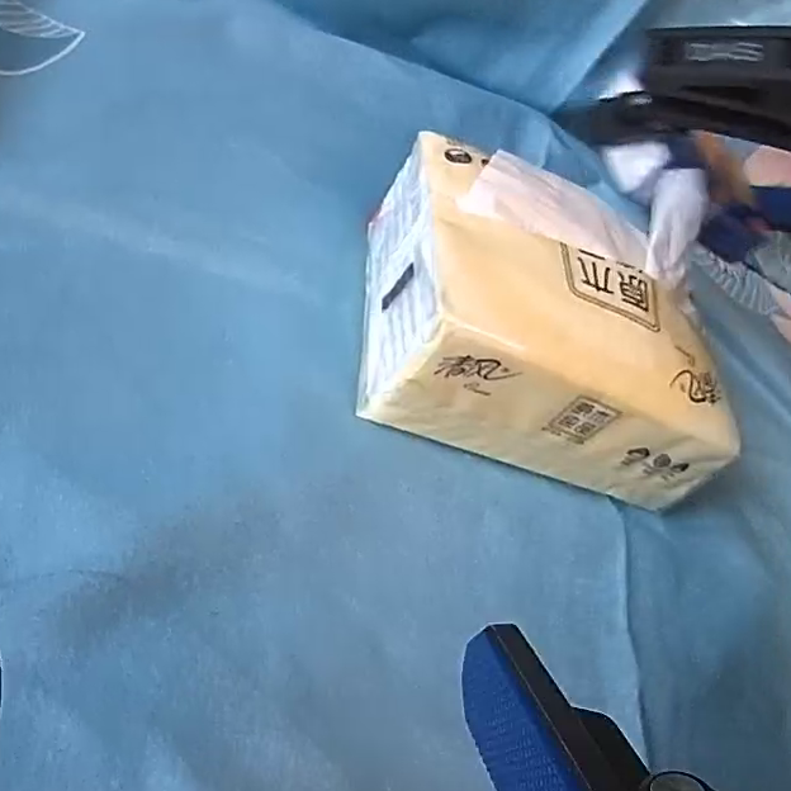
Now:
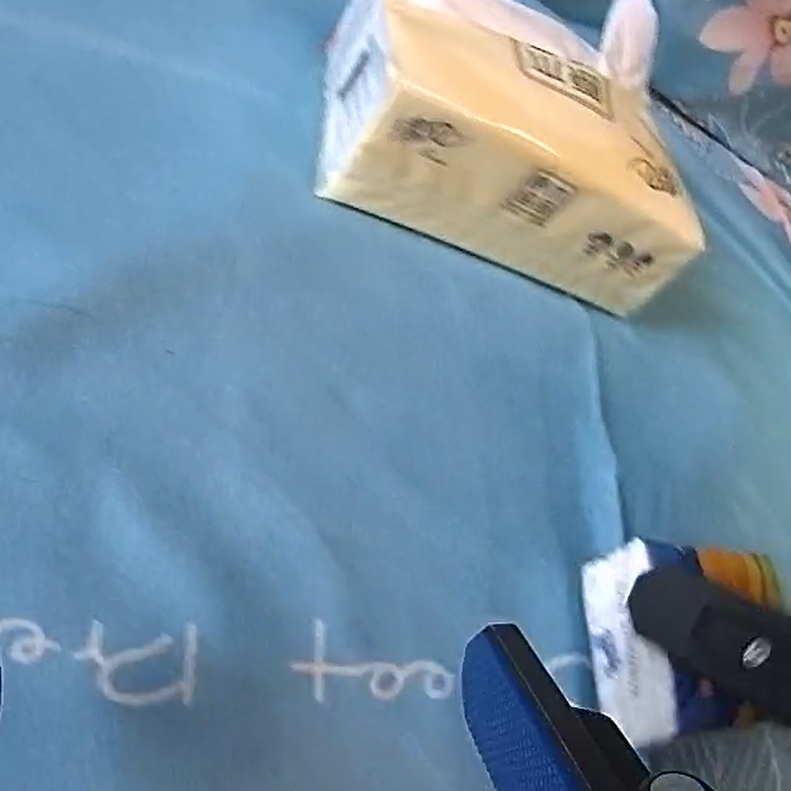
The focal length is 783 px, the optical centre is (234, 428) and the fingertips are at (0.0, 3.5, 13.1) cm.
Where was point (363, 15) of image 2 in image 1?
[408, 208]
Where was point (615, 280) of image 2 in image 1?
[650, 484]
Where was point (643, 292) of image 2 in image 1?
[677, 491]
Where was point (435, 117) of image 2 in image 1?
[482, 354]
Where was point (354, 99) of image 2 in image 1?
[398, 317]
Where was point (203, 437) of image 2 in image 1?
[245, 703]
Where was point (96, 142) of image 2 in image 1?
[135, 370]
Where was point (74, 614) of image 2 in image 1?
out of view
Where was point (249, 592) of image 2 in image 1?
out of view
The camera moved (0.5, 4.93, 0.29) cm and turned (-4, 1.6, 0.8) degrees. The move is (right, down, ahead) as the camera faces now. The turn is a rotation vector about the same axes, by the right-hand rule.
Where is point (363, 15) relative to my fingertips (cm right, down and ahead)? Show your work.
In image 1: (408, 208)
Lens distortion: too large to triangulate
Estimated depth ≈ 22.1 cm
Right of the camera ≈ 4.1 cm
Down from the camera ≈ -13.1 cm
Offset = (right, down, depth) − fingertips = (4.1, -13.1, 22.1) − (0.0, 3.5, 13.1) = (4.1, -16.6, 9.0) cm
If I closed now, would that point be between the fingertips? no
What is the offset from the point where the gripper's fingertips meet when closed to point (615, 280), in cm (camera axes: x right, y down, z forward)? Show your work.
In image 1: (650, 484)
Lens distortion: too large to triangulate
Estimated depth ≈ 23.3 cm
Right of the camera ≈ 12.6 cm
Down from the camera ≈ -4.9 cm
Offset = (right, down, depth) − fingertips = (12.6, -4.9, 23.3) − (0.0, 3.5, 13.1) = (12.6, -8.4, 10.2) cm
If I closed now, would that point be between the fingertips? no
